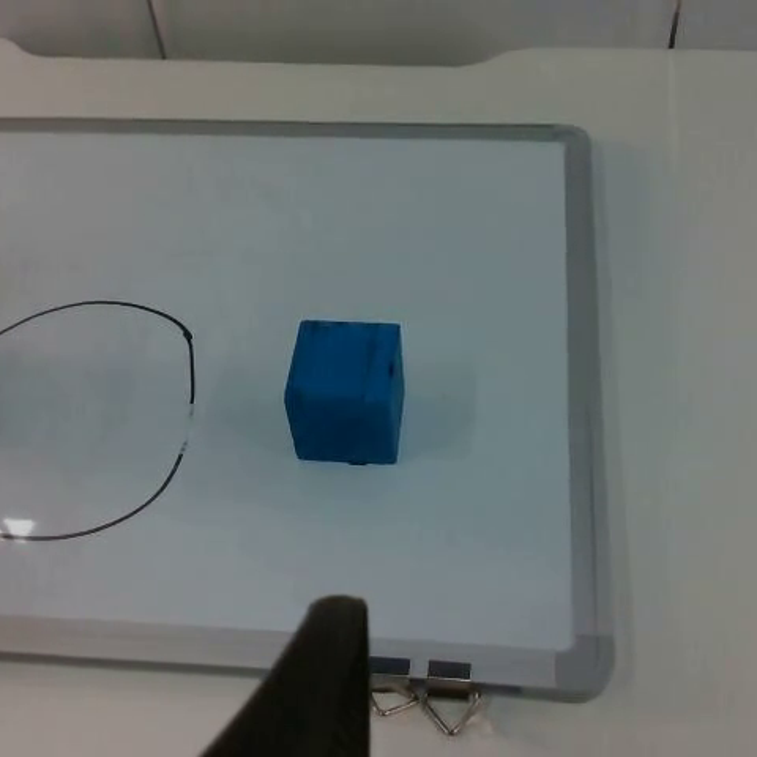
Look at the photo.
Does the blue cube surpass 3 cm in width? yes
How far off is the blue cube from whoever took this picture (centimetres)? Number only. 43.2
